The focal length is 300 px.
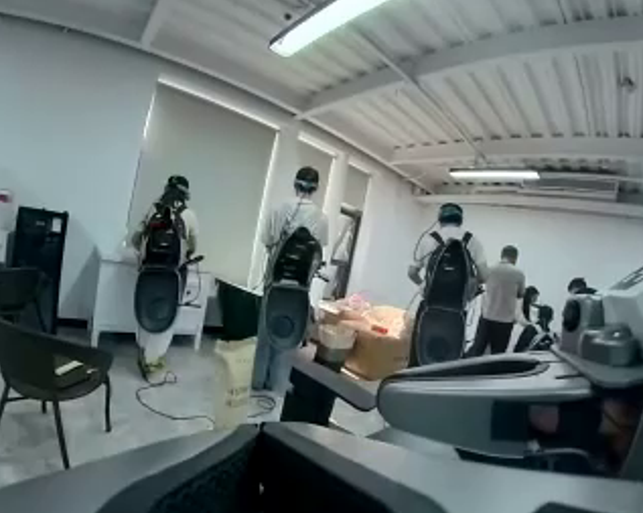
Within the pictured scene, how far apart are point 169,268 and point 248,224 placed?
5.531 ft

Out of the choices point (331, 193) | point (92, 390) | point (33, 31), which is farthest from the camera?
point (331, 193)

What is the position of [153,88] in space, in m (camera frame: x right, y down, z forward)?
(-1.534, -1.668, 2.459)

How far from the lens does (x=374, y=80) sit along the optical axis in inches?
107.89

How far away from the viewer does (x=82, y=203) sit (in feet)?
6.976

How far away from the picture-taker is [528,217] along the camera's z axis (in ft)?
13.909

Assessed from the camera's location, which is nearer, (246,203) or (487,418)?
(487,418)

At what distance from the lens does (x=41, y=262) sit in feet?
5.412

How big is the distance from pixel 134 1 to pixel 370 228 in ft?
13.505

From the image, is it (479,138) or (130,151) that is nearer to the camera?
(130,151)

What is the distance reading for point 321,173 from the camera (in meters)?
4.176

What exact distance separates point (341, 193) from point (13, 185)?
150.85 inches

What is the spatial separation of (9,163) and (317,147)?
3486 mm

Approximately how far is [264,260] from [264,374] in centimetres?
167.9

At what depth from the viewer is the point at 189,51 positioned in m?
2.415

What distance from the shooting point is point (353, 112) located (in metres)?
3.635

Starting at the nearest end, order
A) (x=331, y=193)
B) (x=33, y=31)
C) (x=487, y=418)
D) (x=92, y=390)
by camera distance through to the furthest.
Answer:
(x=487, y=418)
(x=92, y=390)
(x=33, y=31)
(x=331, y=193)

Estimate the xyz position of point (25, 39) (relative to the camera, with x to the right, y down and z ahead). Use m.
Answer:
(-2.349, -1.953, 1.528)

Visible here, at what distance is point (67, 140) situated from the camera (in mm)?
1970

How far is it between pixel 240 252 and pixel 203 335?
1061 millimetres

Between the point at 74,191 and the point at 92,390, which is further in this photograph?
the point at 74,191

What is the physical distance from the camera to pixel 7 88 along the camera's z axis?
1511mm

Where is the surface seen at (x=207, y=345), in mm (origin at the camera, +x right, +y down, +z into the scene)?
(-1065, 860, 2701)
